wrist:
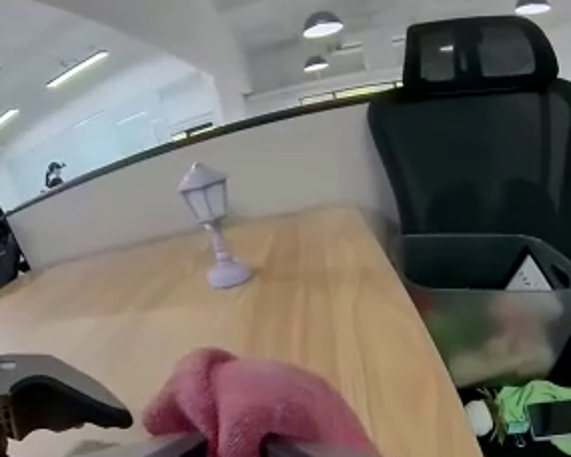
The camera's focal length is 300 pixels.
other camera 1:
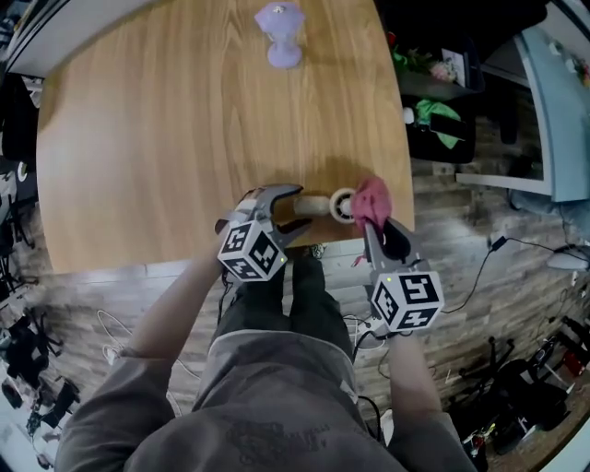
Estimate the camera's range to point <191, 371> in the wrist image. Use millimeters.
Approximately 101 millimetres

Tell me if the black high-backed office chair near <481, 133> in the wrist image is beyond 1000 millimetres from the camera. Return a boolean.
False

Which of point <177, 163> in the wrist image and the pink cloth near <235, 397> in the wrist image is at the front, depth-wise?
The pink cloth near <235, 397> in the wrist image

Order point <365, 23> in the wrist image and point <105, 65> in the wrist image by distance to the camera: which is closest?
Point <105, 65> in the wrist image

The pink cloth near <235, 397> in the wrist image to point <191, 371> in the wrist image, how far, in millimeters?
Approximately 22 millimetres

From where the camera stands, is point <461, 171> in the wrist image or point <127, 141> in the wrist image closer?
Point <461, 171> in the wrist image

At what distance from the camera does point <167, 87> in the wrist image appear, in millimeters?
Approximately 4723 millimetres

